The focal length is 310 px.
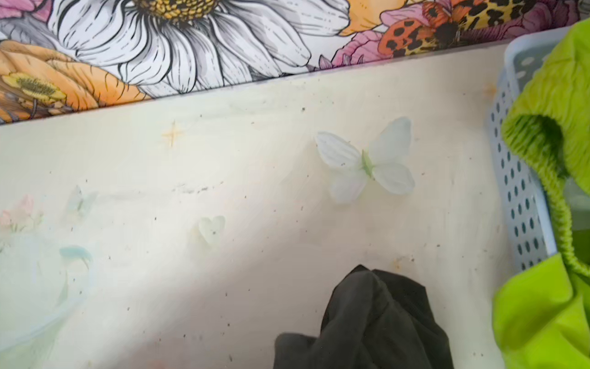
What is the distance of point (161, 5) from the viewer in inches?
12.68

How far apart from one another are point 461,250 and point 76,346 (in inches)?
17.03

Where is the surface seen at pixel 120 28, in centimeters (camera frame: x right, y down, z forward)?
(-18.3, -15.2, 35.1)

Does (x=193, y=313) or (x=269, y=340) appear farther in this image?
(x=193, y=313)

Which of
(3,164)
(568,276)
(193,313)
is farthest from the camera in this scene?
(3,164)

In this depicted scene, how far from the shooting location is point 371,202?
1.026 feet

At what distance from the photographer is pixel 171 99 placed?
42.9 centimetres

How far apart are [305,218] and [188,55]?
0.749 ft

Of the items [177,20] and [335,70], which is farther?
[335,70]

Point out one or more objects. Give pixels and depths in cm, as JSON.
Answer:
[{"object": "light-blue perforated plastic basket", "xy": [518, 187], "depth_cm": 23.7}]

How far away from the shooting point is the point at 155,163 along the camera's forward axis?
40.5 cm

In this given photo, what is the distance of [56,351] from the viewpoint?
36.3 centimetres

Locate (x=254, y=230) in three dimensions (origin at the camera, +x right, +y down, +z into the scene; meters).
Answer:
(-0.043, 0.049, 0.339)

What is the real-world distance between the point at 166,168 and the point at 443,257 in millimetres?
333

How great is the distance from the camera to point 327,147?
0.346m

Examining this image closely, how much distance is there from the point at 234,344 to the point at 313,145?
215 millimetres

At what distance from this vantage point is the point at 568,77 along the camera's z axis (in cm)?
18.5

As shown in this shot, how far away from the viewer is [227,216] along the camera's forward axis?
13.93 inches
